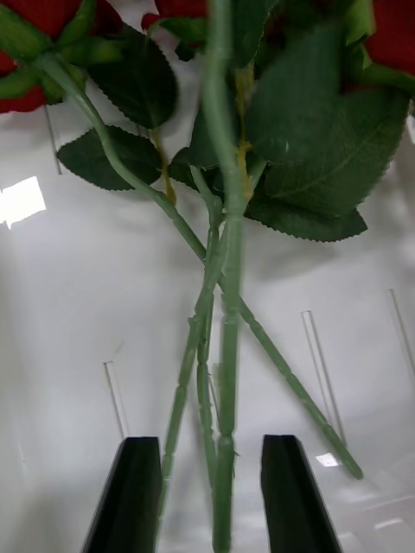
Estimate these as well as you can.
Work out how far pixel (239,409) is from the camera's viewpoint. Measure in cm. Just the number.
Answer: 18.1
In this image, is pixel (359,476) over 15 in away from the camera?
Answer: No
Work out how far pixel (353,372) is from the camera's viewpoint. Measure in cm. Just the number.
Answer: 18.1
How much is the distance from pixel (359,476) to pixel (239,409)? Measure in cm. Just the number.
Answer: 7.1
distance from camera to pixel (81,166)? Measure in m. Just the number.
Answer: 0.179
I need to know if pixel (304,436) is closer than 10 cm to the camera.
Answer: No
